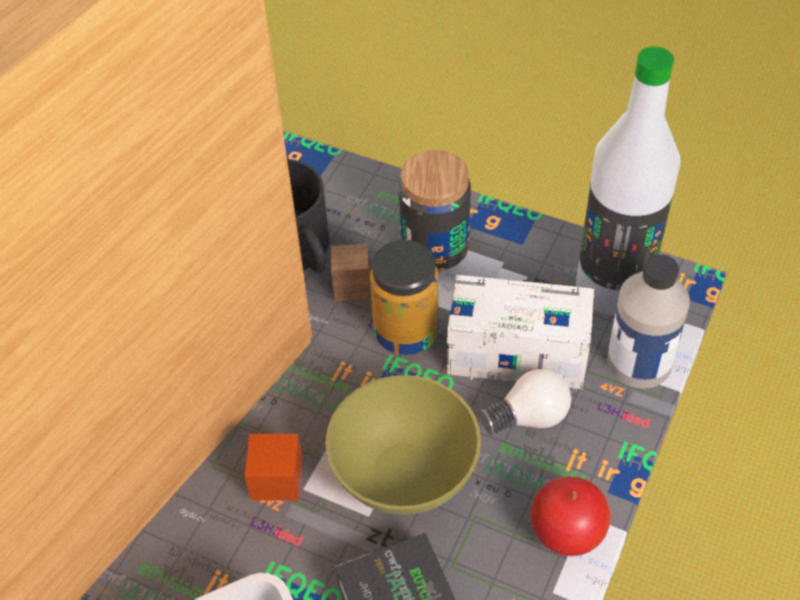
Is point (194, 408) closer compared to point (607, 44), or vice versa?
point (194, 408)

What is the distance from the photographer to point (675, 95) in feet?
7.829

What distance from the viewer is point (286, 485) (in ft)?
3.455

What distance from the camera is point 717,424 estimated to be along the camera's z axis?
1.918 metres

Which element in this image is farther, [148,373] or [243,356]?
[243,356]

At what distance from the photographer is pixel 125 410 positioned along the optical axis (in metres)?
0.947

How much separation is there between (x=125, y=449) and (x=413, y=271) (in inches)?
11.97

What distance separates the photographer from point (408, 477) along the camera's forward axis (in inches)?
42.60

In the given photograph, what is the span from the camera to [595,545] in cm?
100.6

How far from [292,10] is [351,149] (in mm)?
447

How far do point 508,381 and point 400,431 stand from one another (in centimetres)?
11.9

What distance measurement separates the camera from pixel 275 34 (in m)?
2.533

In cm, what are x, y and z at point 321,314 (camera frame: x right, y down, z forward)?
(-7.9, 1.5, 120.3)

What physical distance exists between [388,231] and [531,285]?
20.9cm

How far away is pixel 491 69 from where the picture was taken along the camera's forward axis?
96.37 inches

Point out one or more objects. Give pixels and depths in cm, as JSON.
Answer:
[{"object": "bottle", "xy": [630, 186], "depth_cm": 104.6}, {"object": "bulb", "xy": [530, 403], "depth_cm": 107.8}]

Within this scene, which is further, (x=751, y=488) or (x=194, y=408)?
(x=751, y=488)

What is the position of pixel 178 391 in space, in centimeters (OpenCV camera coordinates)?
(-18.7, 7.7, 100.5)
